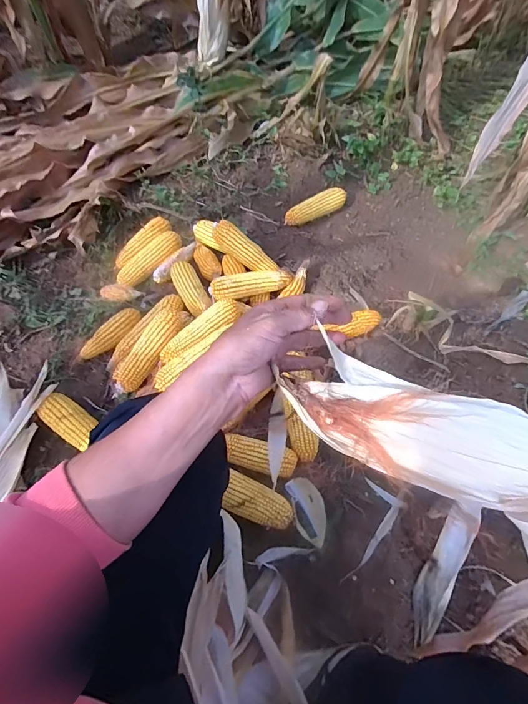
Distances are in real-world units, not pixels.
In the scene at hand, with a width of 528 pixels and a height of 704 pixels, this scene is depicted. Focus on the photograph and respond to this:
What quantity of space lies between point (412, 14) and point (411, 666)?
1523 mm

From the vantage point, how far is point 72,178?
107.3 centimetres

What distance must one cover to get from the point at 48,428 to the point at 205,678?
0.51m

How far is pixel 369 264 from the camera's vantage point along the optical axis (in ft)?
3.35

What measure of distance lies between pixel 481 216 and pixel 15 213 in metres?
1.33

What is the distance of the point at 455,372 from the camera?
0.87 meters

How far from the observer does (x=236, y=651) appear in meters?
0.56

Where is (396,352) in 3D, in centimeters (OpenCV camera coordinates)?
(31.6, 0.2, 87.3)

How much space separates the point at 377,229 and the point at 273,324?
954 mm

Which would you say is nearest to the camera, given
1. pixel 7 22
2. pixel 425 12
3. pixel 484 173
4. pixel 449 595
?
pixel 449 595

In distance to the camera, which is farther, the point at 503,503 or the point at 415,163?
the point at 415,163

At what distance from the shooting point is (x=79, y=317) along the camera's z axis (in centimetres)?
91.2

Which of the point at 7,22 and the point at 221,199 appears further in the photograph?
the point at 7,22

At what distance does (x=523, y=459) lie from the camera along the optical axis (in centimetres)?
27.0

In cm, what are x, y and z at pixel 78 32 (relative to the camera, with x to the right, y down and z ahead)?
(-67.8, -116.7, 133.6)

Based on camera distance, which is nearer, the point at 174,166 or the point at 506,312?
the point at 506,312

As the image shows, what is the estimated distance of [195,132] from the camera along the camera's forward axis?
115.9cm

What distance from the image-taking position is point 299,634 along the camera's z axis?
1.915ft

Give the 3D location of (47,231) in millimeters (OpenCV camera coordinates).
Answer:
(-573, -319, 971)

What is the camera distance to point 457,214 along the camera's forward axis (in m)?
1.15

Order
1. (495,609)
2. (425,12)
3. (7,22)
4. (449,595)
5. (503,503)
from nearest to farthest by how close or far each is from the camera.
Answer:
(503,503), (495,609), (449,595), (425,12), (7,22)

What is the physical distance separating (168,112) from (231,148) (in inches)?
10.53

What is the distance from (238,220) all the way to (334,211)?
0.30m
